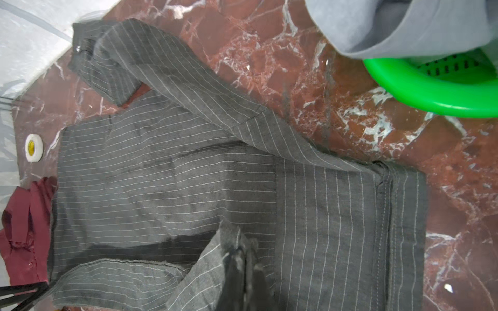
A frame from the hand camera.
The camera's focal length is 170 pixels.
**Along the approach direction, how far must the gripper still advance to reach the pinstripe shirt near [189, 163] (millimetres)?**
177

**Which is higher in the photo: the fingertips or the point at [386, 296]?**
the fingertips

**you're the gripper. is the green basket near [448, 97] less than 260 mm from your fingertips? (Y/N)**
Y

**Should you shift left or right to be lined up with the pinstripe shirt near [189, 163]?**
left

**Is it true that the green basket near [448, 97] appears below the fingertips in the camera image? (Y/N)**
N

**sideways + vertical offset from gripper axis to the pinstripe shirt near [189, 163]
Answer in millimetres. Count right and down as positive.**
(-80, 44)

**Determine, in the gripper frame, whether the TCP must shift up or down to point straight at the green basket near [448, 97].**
up

